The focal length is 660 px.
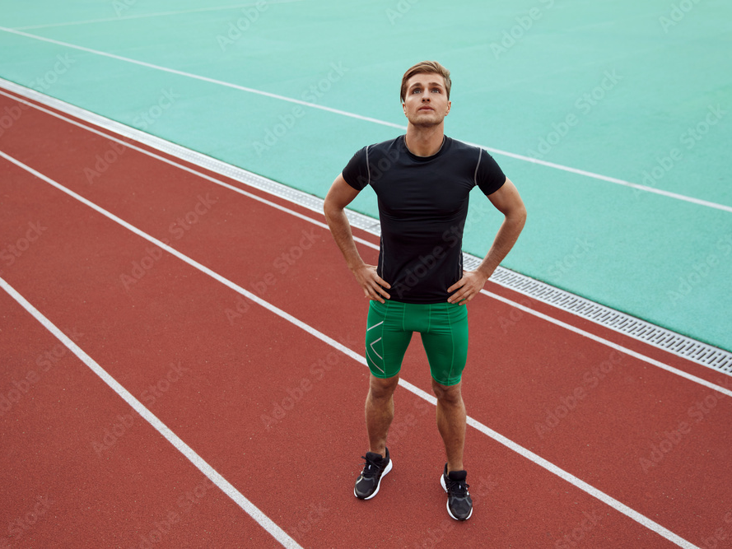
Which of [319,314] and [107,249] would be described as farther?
[107,249]

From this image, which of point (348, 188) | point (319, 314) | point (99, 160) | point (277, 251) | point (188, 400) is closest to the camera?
point (348, 188)

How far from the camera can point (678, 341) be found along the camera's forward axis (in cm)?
552

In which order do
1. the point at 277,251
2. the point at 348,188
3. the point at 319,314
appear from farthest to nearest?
the point at 277,251, the point at 319,314, the point at 348,188

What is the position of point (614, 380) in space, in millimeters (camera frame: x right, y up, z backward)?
(1896, -811, -5084)

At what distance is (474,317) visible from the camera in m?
5.94

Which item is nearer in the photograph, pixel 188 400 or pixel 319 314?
pixel 188 400

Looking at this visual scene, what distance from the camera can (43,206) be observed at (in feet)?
26.9

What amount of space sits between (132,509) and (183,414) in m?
0.89

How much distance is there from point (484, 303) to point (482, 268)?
2.60 meters

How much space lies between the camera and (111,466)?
434 cm

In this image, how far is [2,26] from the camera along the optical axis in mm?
20049

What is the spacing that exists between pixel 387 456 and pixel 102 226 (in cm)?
499

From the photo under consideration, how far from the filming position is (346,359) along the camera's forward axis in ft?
17.7

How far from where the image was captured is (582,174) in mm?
8917

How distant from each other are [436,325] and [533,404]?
1.70m

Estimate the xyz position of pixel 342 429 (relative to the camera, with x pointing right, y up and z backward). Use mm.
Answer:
(-164, -1100, -4681)

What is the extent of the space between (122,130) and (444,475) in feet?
29.3

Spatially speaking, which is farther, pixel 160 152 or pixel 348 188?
pixel 160 152

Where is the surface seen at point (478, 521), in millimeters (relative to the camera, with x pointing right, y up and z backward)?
(672, -1474, -3953)

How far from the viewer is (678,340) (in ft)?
18.2

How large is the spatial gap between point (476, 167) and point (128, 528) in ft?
9.51

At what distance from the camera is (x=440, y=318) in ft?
11.6
